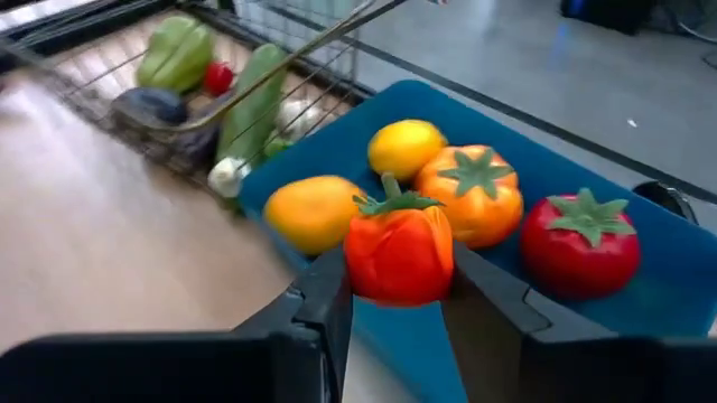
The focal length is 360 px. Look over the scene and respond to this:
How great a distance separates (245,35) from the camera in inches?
19.08

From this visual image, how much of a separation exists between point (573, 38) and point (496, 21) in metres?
0.460

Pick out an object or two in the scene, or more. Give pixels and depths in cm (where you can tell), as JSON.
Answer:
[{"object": "cucumber", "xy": [249, 99]}, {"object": "green pepper", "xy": [175, 52], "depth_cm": 39.6}, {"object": "yellow lemon", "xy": [406, 147], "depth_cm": 29.7}, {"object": "orange tomato", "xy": [476, 194], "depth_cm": 24.7}, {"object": "orange fruit", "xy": [312, 211], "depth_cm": 25.0}, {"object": "small red berry", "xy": [219, 76], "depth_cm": 41.2}]

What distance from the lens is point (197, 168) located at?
0.328m

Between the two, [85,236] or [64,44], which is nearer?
[85,236]

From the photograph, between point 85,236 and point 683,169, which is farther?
point 683,169

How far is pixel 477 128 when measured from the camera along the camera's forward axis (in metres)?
0.296

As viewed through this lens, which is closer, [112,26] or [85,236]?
[85,236]

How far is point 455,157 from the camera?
0.268 metres

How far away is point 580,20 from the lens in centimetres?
230.8

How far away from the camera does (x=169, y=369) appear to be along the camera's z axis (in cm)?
3.6

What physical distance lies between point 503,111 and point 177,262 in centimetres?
171.0

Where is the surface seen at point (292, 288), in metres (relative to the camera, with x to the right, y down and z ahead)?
(-0.014, 0.018, 0.077)

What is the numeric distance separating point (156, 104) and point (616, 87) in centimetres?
215.4

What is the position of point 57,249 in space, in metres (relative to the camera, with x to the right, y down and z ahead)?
(-0.250, 0.038, 0.299)

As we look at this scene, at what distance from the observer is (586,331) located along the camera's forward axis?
2.32 inches

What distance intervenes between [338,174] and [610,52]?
7.822 feet

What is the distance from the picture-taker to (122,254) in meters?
0.294
